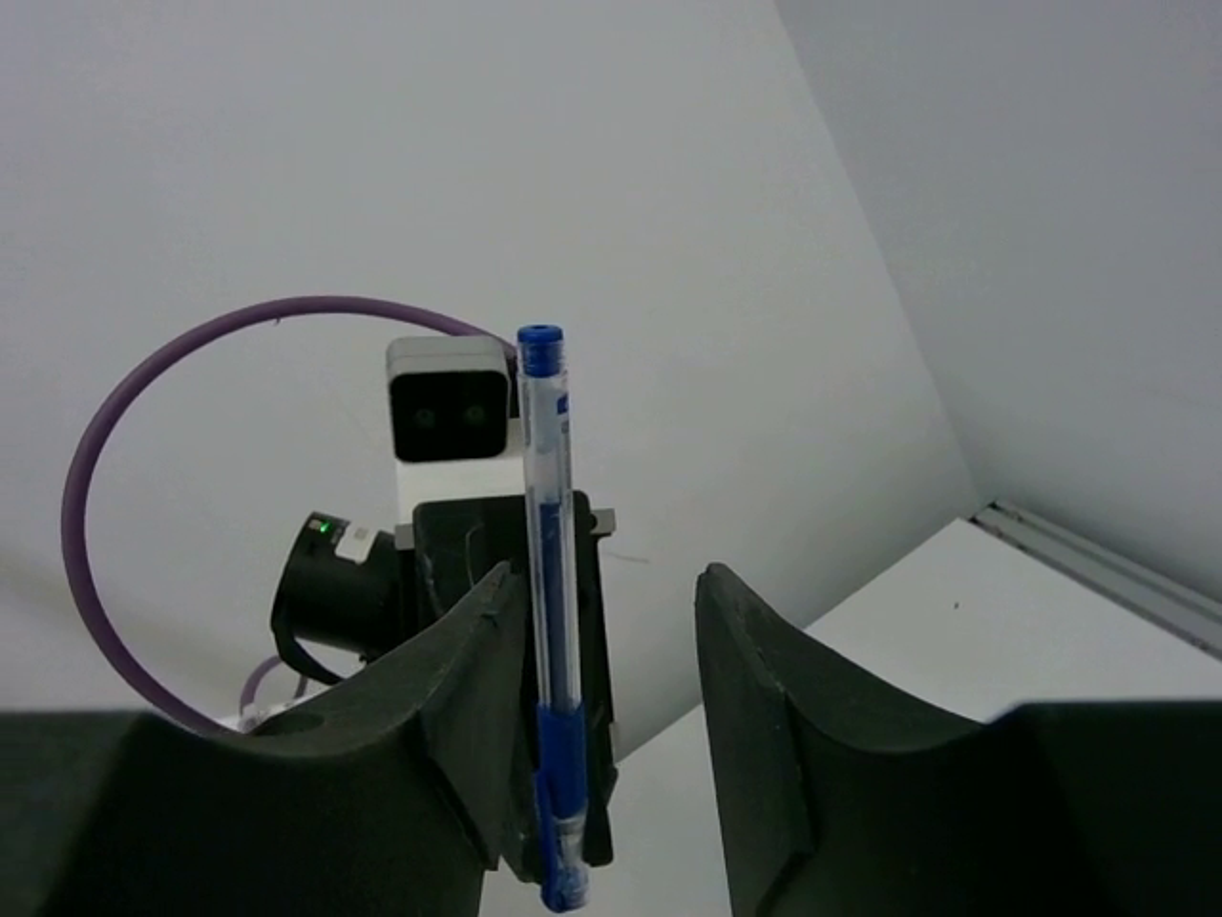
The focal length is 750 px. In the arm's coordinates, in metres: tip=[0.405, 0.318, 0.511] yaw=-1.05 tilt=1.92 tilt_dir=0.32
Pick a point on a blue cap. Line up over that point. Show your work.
Blue cap: at (541, 342)
Going straight down, the gripper lands at: (610, 576)
Gap right in the picture ≈ 0.015 m (measured parallel to the ground, though from here the point appears left of the landing spot)
Gap up in the picture ≈ -0.004 m
Picture right, in the arm's axes = (cos(yaw), sin(yaw)) = (cos(-1.05), sin(-1.05)) = (0.498, -0.867)
Picture up, in the arm's axes = (-sin(yaw), cos(yaw)) = (0.867, 0.498)
Move = gap right * picture right + gap up * picture up = 0.015 * (0.498, -0.867) + (-0.004) * (0.867, 0.498) = (0.004, -0.015) m
Goal = tip + move = (0.405, 0.318) + (0.004, -0.015) = (0.409, 0.303) m
Distance to move = sqrt(0.004^2 + (-0.015)^2) = 0.016 m
Lined up to begin with (within 0.02 m)? 0.016 < 0.02, so yes
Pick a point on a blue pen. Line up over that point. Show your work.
Blue pen: at (562, 791)
Going straight down, the gripper lands at: (610, 576)
Gap right in the picture ≈ -0.036 m
Gap up in the picture ≈ -0.005 m
Picture right, in the arm's axes = (cos(yaw), sin(yaw)) = (cos(-1.05), sin(-1.05)) = (0.498, -0.867)
Picture up, in the arm's axes = (-sin(yaw), cos(yaw)) = (0.867, 0.498)
Move = gap right * picture right + gap up * picture up = -0.036 * (0.498, -0.867) + (-0.005) * (0.867, 0.498) = (-0.022, 0.029) m
Goal = tip + move = (0.405, 0.318) + (-0.022, 0.029) = (0.383, 0.347) m
Distance to move = sqrt((-0.022)^2 + 0.029^2) = 0.036 m
Lined up to begin with (within 0.02 m)? 0.036 >= 0.02, so no
